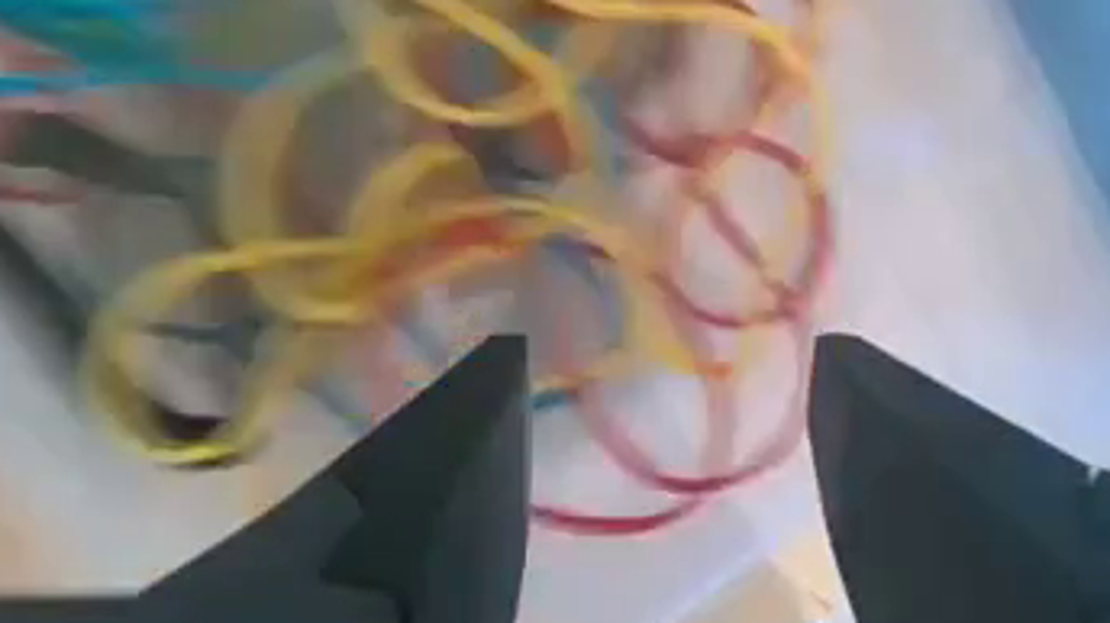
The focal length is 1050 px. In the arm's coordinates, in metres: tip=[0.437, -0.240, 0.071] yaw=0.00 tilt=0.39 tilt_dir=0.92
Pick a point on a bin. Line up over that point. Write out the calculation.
Bin: at (1101, 62)
Going straight down, the gripper lands at: (507, 304)
Error right in the image ≈ 0.123 m
Error up in the image ≈ 0.045 m
Image right, in the arm's axes = (cos(yaw), sin(yaw)) = (cos(0.00), sin(0.00)) = (1.000, 0.000)
Image up, in the arm's axes = (-sin(yaw), cos(yaw)) = (0.000, 1.000)
Move = error right · image right + error up · image up = 0.123 · (1.000, 0.000) + 0.045 · (0.000, 1.000) = (0.123, 0.045) m
Goal = tip + move = (0.437, -0.240) + (0.123, 0.045) = (0.560, -0.195) m
Distance to move = √(0.123² + 0.045²) = 0.131 m
Lined up before the move (within 0.02 m)? 0.131 ≥ 0.02, so no
